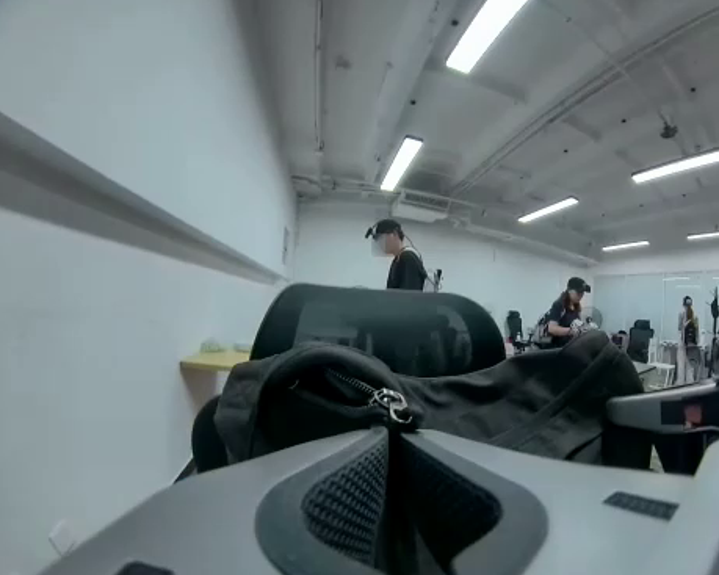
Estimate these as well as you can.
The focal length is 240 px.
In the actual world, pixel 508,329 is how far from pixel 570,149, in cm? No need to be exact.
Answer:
Somewhere around 345 centimetres.
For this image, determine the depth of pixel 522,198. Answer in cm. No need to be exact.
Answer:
403 centimetres or so.
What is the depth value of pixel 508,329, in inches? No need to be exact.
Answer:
Depth: 166 inches.
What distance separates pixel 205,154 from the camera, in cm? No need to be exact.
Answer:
About 117 centimetres.
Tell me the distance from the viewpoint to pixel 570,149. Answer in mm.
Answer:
Around 2410 millimetres.
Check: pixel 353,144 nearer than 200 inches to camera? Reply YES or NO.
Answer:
YES
